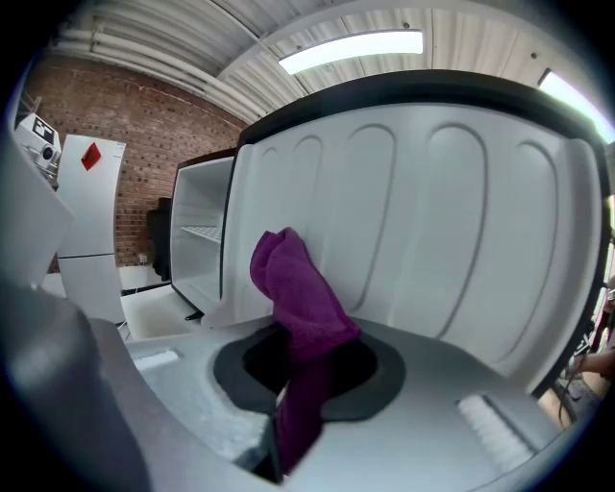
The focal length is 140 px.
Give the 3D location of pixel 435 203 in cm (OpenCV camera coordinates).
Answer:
(7.1, -2.2, 6.5)

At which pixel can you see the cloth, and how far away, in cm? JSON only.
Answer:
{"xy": [298, 298], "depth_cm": 8.6}

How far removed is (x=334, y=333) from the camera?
0.243 ft

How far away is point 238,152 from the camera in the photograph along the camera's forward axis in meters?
0.174

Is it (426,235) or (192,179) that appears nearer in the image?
(426,235)

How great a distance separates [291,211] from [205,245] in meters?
0.565

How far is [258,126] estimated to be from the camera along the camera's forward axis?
15.0 cm

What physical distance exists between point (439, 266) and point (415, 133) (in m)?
0.084

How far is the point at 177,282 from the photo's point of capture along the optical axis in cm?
41.8

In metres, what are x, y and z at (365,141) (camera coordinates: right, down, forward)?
(0.039, -0.071, 0.087)

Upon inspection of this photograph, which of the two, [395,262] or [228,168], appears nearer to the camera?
[395,262]

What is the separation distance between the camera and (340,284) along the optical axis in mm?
101

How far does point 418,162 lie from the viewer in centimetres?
6.9

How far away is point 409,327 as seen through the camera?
0.073 m

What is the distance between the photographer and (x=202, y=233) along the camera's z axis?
14.88 inches

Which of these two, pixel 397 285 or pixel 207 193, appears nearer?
pixel 397 285

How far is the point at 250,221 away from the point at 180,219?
0.439m

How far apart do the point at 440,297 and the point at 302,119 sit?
18.3cm
